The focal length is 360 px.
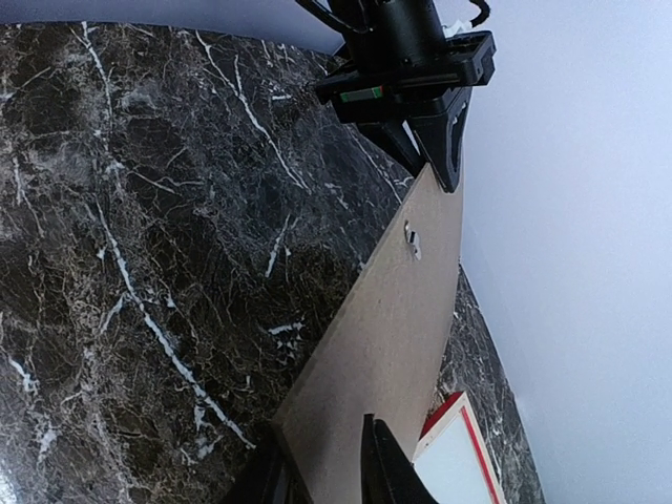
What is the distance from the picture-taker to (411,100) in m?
0.182

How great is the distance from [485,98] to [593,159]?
0.689 ft

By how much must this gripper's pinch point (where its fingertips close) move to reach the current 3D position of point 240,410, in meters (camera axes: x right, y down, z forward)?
(-0.073, 0.082, 0.187)

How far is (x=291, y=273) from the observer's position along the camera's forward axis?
1.216ft

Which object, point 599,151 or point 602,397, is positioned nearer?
point 599,151

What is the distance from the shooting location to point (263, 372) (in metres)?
0.308

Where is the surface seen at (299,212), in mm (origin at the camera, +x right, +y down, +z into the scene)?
(-31, -46, 410)

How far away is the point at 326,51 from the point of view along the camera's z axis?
0.652 metres

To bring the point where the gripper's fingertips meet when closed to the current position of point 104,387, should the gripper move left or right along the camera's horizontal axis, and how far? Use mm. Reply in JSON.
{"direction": "left", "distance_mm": 164}

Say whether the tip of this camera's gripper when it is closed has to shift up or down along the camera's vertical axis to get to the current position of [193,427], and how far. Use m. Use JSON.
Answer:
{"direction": "down", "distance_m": 0.087}

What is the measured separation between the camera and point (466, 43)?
0.174m

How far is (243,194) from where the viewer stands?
369mm

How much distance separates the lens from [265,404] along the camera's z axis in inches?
11.63

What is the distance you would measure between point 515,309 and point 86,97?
2.296 feet

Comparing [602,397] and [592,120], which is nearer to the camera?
[592,120]

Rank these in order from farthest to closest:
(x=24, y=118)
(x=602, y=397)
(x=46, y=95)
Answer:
(x=602, y=397) → (x=46, y=95) → (x=24, y=118)

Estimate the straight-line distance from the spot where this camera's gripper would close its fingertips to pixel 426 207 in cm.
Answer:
14.3

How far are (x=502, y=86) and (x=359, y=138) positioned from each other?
0.265m

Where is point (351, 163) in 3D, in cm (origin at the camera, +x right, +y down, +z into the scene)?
(3.6, -13.0, 51.1)

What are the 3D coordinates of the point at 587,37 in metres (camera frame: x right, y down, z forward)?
(0.410, -0.338, 0.390)

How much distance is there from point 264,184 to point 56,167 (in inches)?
8.71

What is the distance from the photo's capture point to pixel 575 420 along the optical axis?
1.695 feet

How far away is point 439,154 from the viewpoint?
20.4cm

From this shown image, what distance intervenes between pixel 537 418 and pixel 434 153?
0.634m

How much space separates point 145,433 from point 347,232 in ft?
1.049

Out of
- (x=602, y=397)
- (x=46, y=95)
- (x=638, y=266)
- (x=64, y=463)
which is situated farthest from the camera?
(x=602, y=397)

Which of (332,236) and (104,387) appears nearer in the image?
(104,387)
